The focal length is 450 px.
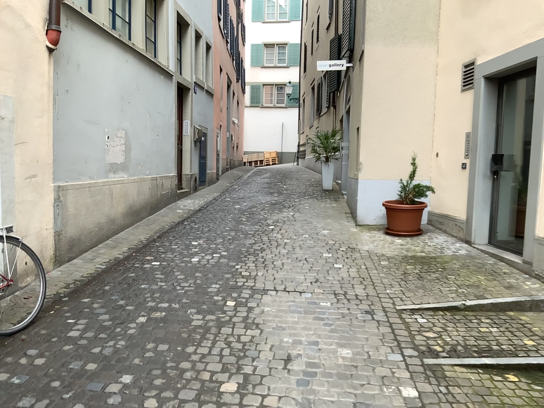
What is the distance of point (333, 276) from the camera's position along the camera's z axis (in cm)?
459

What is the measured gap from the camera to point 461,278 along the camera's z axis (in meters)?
4.67

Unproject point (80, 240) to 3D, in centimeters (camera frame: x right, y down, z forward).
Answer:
(-204, 39, 495)

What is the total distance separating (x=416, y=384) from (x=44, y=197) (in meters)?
3.49

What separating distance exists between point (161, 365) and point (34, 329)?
110 cm

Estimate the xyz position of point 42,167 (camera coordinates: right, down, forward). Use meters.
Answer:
(-2.05, -0.33, 4.14)

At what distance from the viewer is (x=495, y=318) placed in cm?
370

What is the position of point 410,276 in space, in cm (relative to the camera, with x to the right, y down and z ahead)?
(147, 74, 468)

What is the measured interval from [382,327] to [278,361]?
3.25ft

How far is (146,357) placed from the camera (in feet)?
9.51

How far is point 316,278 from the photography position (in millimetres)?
4508

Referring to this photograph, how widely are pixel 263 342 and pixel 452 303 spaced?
5.87ft

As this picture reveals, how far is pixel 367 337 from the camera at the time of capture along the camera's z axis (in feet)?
10.7

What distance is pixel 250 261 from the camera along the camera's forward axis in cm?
499

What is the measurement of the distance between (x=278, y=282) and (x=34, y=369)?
2246mm

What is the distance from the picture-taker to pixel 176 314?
359 cm

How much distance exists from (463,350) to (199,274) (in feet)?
8.24

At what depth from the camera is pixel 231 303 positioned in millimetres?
3811
